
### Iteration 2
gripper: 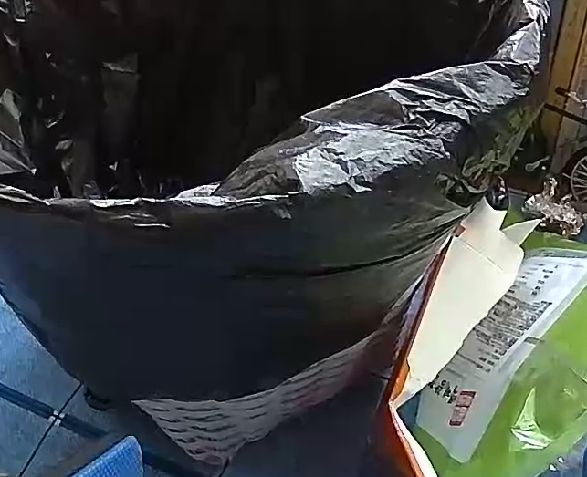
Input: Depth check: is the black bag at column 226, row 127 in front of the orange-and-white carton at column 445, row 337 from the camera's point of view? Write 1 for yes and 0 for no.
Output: 0

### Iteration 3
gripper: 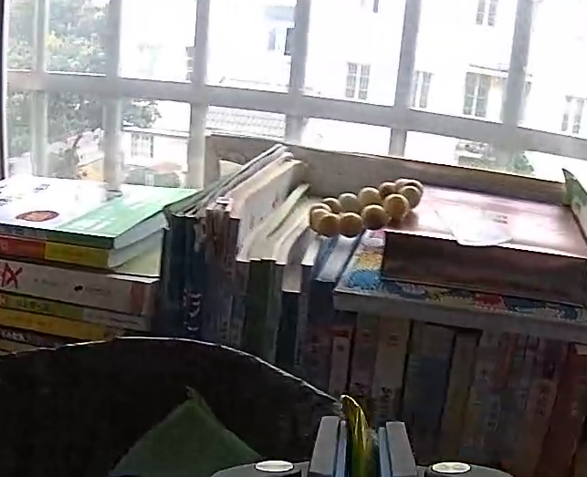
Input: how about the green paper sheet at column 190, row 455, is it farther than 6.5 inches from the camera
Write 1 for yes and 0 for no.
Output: 1

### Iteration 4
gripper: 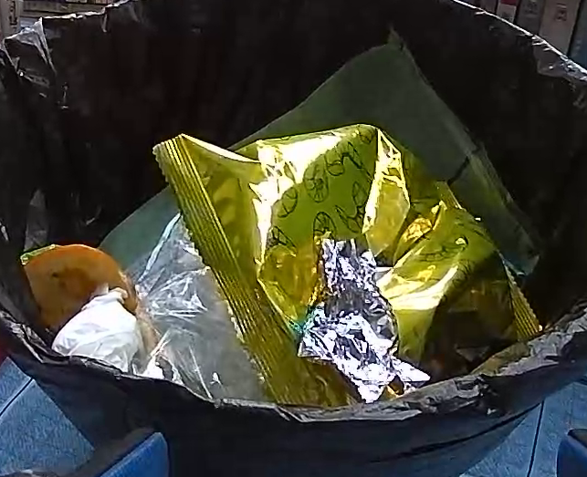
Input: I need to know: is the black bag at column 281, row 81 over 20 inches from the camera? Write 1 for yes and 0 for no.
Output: 0
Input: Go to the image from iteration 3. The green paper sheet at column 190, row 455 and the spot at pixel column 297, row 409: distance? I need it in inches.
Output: around 3.0 inches
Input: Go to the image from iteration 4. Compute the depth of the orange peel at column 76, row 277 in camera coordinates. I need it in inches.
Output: around 10.7 inches
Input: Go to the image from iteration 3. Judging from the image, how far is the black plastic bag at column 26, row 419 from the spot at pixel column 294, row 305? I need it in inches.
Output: around 8.8 inches
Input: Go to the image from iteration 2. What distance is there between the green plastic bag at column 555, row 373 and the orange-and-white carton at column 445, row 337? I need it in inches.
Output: around 2.1 inches
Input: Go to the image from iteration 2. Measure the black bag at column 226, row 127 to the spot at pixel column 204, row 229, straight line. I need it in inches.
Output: around 10.3 inches
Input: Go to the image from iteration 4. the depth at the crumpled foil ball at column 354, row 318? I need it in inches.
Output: around 9.8 inches
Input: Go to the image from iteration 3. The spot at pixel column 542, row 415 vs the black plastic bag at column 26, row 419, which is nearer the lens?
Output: the black plastic bag at column 26, row 419
